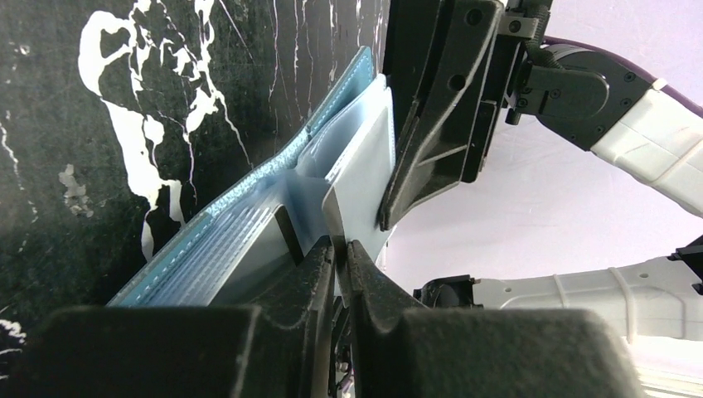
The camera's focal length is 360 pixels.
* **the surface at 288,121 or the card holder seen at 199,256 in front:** card holder seen at 199,256
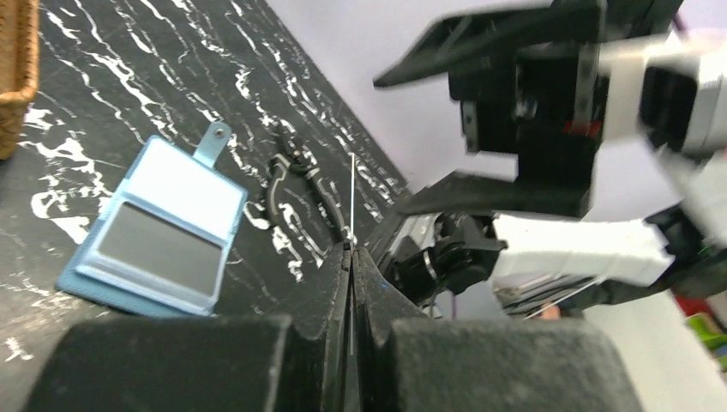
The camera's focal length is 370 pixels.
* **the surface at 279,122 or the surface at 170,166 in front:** surface at 170,166
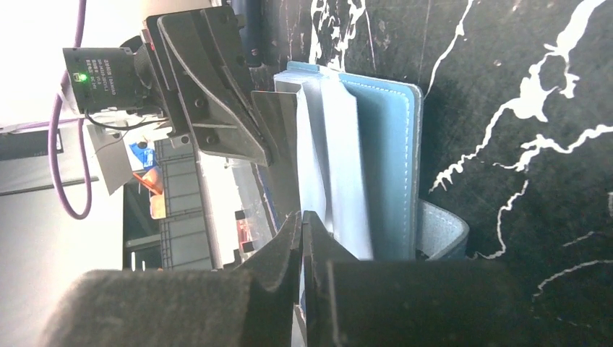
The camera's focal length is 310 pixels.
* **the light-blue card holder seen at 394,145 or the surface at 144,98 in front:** light-blue card holder seen at 394,145
